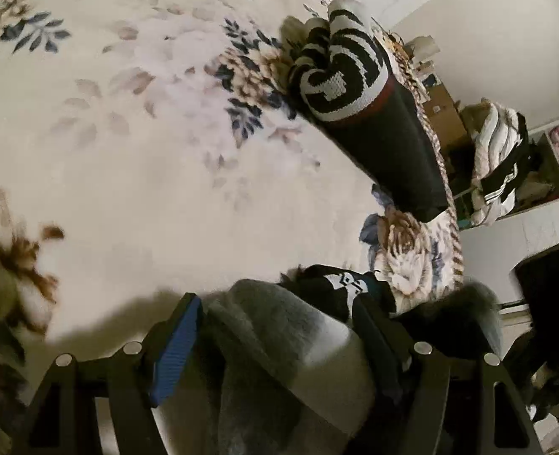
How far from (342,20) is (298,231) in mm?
258

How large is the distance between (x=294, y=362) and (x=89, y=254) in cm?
11.5

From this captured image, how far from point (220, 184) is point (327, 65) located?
0.539 feet

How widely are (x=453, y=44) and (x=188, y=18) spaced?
1.77m

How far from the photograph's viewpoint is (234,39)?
21.7 cm

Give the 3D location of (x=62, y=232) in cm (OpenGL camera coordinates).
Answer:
(-11.4, -0.3, -10.1)

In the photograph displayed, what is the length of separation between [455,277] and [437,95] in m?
1.41

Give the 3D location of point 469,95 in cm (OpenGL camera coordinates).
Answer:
(150.7, 103.1, -141.7)

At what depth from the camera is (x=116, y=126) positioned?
130 millimetres

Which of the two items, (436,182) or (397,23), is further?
(397,23)

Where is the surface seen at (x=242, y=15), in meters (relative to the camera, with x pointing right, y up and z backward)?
(-0.044, 0.264, -0.238)

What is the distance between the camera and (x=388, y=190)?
0.33 meters

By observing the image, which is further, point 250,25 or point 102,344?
point 250,25

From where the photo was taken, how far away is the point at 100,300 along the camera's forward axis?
0.354 ft

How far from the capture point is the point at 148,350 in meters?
0.07

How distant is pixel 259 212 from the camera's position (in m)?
0.19

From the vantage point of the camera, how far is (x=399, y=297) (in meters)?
0.29

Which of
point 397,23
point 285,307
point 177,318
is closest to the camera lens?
point 177,318

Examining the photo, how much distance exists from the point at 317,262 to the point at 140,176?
15.3cm

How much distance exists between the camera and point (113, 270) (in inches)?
4.59

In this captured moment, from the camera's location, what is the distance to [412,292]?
0.32m

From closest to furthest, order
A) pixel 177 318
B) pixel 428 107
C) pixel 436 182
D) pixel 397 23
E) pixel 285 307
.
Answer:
1. pixel 177 318
2. pixel 285 307
3. pixel 436 182
4. pixel 397 23
5. pixel 428 107

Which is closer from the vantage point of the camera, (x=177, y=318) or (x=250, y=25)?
(x=177, y=318)
